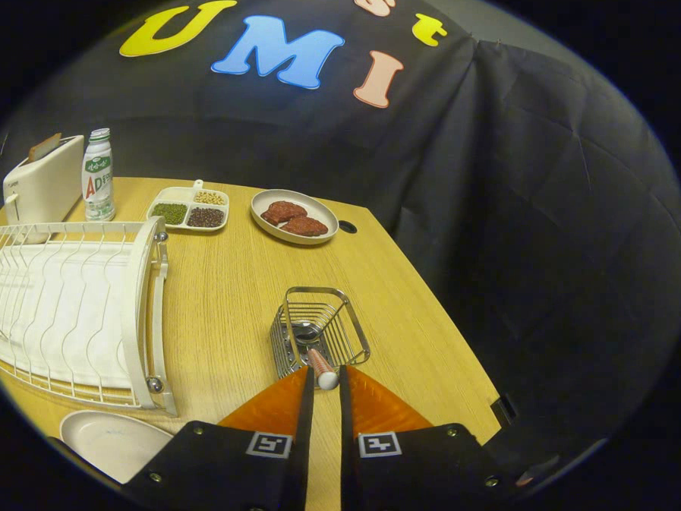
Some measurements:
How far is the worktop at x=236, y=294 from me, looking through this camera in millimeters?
333 mm

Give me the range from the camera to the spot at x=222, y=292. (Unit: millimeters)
324 mm

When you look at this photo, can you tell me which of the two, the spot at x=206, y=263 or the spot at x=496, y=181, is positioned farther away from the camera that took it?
the spot at x=496, y=181

